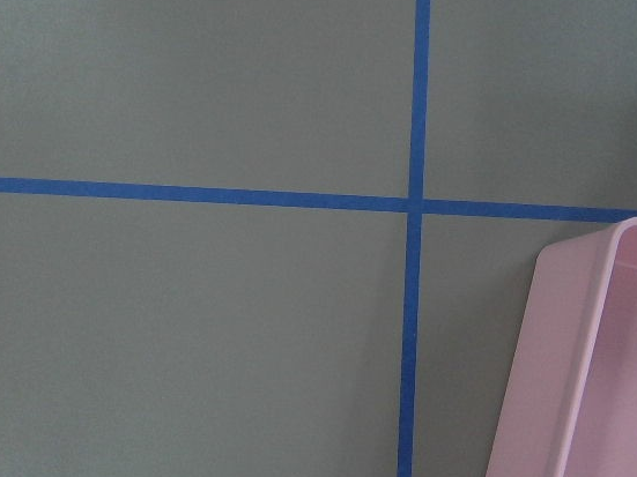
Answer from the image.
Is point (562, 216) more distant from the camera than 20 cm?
Yes.
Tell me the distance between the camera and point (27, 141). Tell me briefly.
Looks like 36.2 cm.
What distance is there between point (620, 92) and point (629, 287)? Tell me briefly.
Best guess: 13.7 cm.
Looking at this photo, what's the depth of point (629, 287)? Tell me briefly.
Roughly 36.8 cm from the viewpoint.
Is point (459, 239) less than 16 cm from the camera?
No.
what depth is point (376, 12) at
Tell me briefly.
Looks like 37.6 cm.
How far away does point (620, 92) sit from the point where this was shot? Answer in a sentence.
The depth is 38.1 cm.
